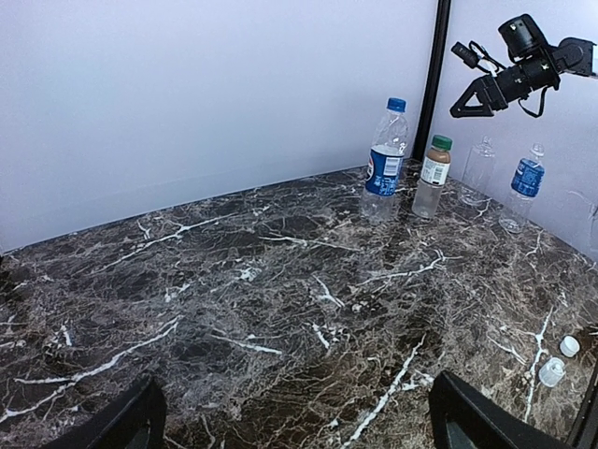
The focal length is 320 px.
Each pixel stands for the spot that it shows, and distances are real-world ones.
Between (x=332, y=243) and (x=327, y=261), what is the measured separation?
0.050 metres

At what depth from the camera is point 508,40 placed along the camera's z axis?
393 millimetres

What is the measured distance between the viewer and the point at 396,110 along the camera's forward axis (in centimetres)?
48.1

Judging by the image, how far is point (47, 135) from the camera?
1.387 ft

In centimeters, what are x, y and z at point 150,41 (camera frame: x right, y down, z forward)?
(-24.1, -31.6, 45.3)

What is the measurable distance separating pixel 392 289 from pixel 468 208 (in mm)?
401

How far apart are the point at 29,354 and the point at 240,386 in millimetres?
269

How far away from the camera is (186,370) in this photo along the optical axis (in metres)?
0.308

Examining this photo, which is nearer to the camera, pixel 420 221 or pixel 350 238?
pixel 350 238

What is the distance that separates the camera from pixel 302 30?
59.8cm

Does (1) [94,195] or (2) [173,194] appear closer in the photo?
(1) [94,195]

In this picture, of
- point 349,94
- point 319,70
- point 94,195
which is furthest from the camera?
point 349,94

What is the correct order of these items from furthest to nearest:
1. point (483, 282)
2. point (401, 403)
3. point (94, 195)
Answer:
point (94, 195), point (483, 282), point (401, 403)

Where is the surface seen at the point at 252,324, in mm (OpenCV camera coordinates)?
(-46, 119, 375)

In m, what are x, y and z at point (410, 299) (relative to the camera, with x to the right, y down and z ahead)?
(0.170, 0.105, 0.426)

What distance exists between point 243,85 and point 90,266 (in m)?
0.437

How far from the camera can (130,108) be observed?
493 mm

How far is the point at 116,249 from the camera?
469 millimetres

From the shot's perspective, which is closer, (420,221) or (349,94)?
(420,221)

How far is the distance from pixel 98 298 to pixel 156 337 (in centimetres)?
11.4

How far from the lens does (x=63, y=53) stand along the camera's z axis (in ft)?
1.232

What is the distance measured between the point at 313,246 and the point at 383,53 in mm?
581

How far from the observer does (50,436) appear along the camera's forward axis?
0.679 feet
